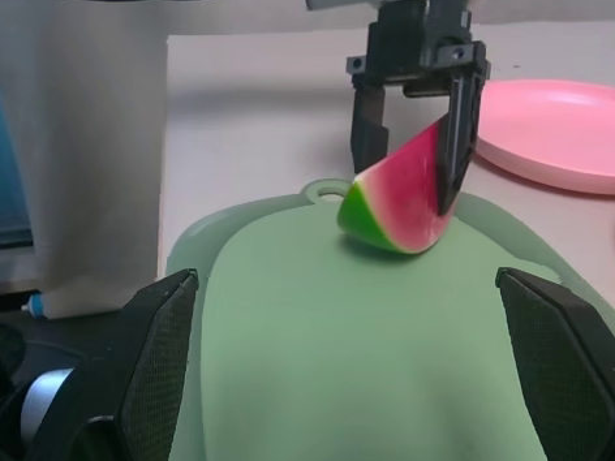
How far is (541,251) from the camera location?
287mm

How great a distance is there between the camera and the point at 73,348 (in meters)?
1.09

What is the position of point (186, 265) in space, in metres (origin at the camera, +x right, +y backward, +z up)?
(-0.063, -0.270, -0.018)

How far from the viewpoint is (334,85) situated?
1.673 feet

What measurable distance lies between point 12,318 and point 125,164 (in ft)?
1.58

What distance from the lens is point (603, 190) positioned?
333 millimetres

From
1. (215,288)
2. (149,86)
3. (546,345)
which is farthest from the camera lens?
(149,86)

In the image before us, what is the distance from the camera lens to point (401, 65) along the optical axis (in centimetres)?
31.1

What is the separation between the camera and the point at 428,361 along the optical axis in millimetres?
219

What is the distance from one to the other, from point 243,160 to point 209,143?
0.132ft

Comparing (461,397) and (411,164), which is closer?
(461,397)

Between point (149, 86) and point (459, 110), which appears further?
point (149, 86)

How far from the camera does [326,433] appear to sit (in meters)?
0.19

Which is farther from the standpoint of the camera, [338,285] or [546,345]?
[338,285]

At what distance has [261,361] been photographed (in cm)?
21.7

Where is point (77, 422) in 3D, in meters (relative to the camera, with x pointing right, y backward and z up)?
(-0.035, -0.077, -0.030)

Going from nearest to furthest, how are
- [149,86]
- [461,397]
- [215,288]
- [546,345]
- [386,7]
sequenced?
[546,345]
[461,397]
[215,288]
[386,7]
[149,86]

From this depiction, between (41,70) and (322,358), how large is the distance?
88.1 cm

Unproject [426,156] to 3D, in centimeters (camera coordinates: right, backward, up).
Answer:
(6.7, -28.9, 4.1)

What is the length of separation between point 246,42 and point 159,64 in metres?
0.33

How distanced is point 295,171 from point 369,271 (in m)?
0.12

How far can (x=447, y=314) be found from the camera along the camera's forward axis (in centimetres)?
24.4

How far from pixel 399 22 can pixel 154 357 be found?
27.5 cm
